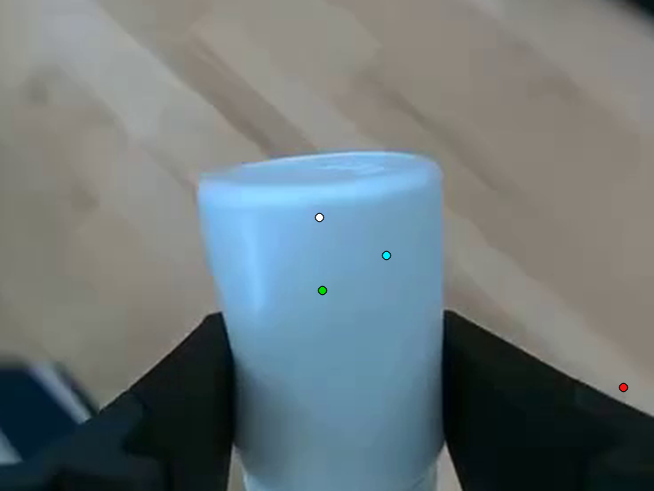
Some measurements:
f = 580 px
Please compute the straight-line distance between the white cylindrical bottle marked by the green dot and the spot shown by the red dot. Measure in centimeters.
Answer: I'd say 26.7 cm.
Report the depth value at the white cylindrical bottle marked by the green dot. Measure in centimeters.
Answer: Approximately 8.5 cm.
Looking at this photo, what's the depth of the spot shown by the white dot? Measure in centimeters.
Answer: 8.2 cm or so.
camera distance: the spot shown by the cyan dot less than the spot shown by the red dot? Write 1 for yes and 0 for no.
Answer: 1
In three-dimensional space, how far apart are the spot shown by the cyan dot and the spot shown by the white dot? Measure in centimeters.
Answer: About 1.2 cm, straight-line.
